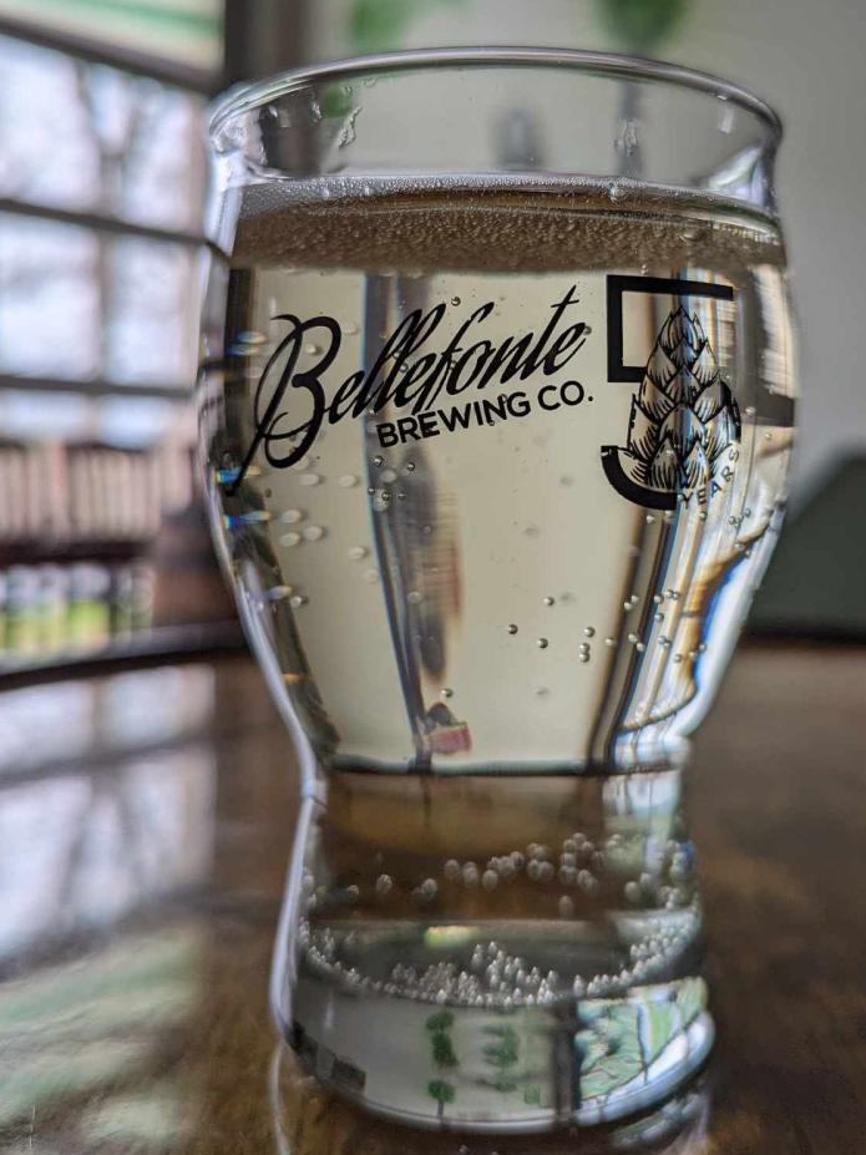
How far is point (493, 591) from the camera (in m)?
0.25
